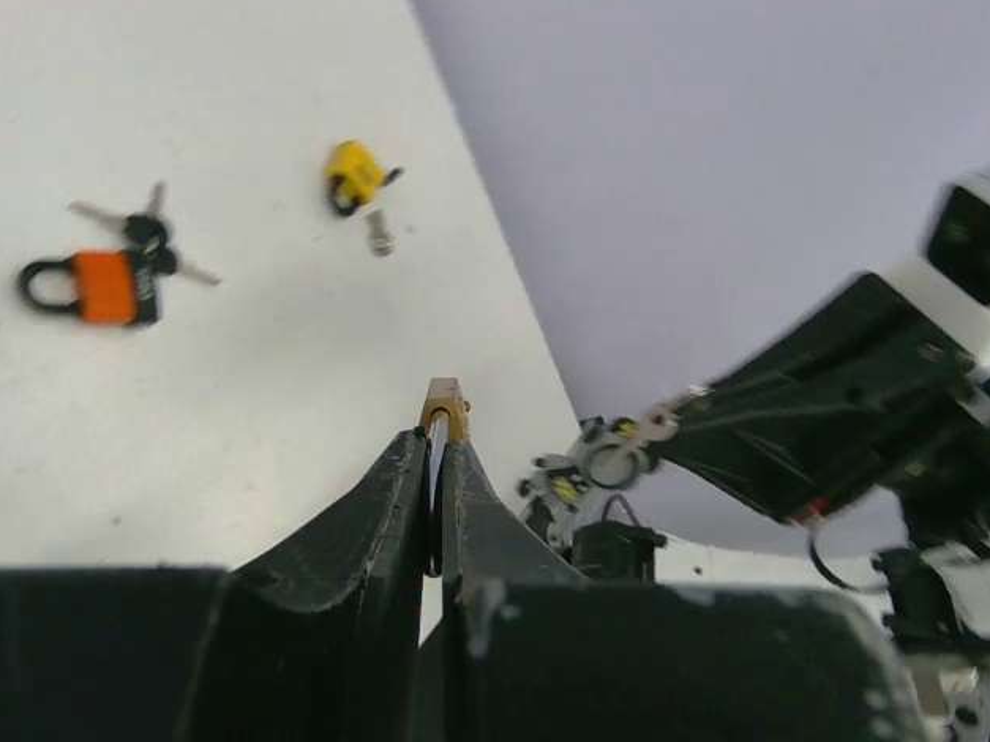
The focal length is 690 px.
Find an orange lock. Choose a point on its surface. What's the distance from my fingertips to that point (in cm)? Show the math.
Where the fingertips would meet: at (435, 449), depth ≈ 14.9 cm
Orange lock: at (111, 275), depth ≈ 39.7 cm
Forward = object depth − fingertip depth = 39.7 − 14.9 = 24.8 cm
Right of the fingertips ≈ -19.8 cm
Down from the fingertips ≈ -7.3 cm
Total distance = √(forward² + right² + down²) = √(24.8² + (-19.8)² + (-7.3)²) = 32.6 cm
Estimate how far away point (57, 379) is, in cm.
37.9
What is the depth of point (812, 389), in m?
0.271
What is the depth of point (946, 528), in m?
0.351
